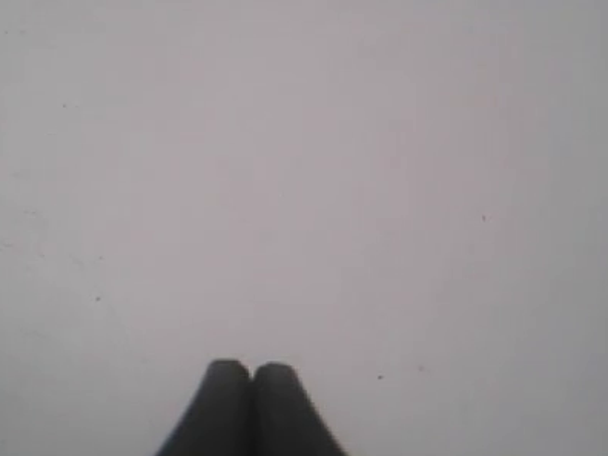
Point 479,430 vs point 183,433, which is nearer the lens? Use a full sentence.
Looking at point 479,430 and point 183,433, what sits nearer the lens is point 183,433.
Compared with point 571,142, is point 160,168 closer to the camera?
yes
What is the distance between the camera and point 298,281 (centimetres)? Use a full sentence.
Point 298,281 appears at a camera distance of 32.7 centimetres.
